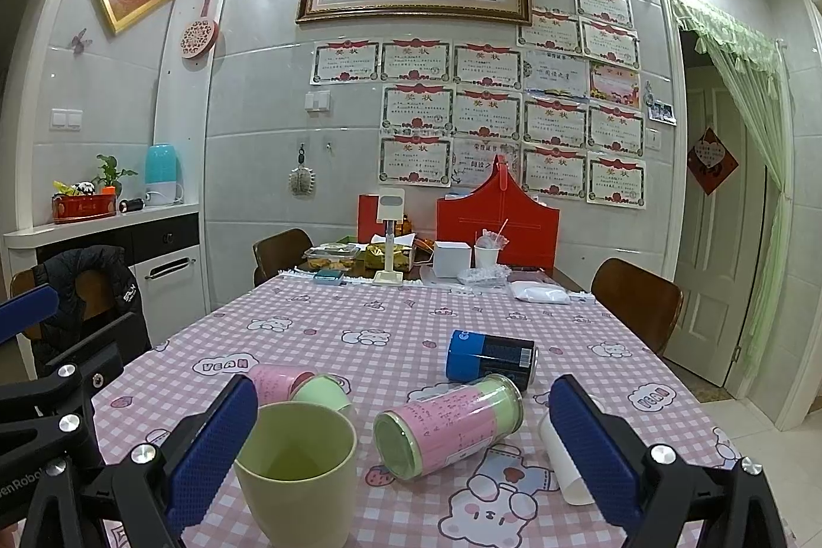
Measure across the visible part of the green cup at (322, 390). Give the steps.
True size ≈ 4.9 cm
Endpoints: (300, 385), (348, 398)
Apparent size = √((348 − 300)² + (398 − 385)²) = 50 px
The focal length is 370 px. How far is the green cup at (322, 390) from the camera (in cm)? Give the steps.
Depth = focal length × true size ÷ apparent size = 370 × 4.9 ÷ 50 = 36.3 cm
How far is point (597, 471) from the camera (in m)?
0.076
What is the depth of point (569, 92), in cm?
121.3
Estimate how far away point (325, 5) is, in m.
1.227
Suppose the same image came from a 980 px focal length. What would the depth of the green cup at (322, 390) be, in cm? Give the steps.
Depth = focal length × true size ÷ apparent size = 980 × 4.9 ÷ 50 = 96.0 cm
